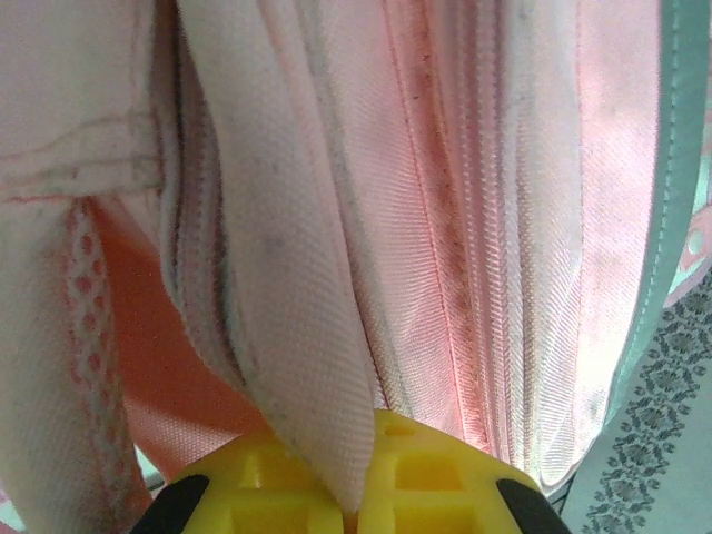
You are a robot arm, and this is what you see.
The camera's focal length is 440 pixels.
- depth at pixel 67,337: 6.5 cm
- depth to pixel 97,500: 6.8 cm
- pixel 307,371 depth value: 6.2 cm
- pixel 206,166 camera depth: 6.2 cm
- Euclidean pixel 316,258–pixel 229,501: 3.5 cm
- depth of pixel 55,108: 6.1 cm
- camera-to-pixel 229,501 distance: 5.9 cm
